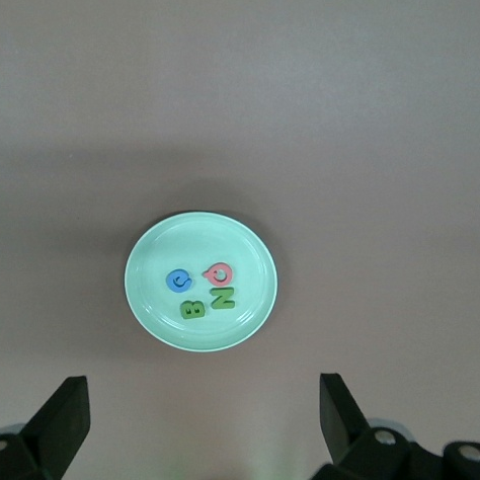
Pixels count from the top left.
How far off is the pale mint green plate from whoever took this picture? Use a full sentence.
The pale mint green plate appears at a camera distance of 51.4 cm.
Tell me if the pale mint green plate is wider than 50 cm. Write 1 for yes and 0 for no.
0
